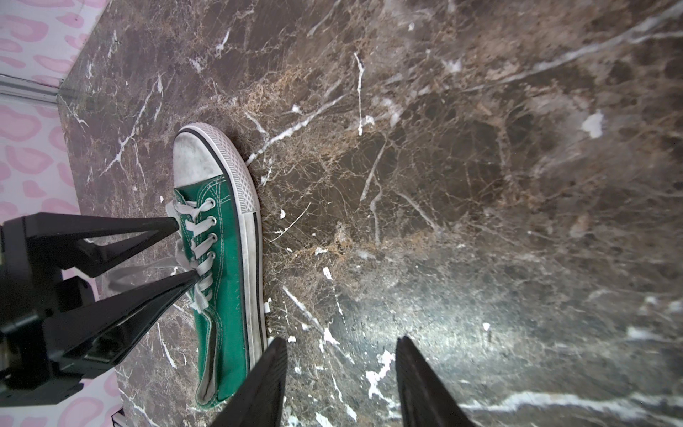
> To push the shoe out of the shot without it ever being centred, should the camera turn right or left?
right
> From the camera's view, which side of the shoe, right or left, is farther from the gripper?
left
